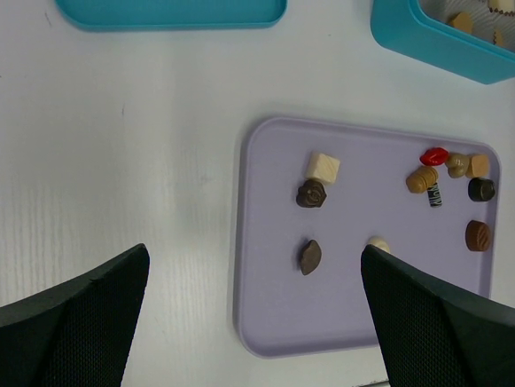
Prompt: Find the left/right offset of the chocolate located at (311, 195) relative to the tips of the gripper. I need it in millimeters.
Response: 49mm right

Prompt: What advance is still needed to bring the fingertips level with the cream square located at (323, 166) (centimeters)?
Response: about 15.6cm

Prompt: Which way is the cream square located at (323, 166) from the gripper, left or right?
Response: right

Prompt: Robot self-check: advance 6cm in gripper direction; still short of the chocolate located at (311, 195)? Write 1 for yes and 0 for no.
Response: 1

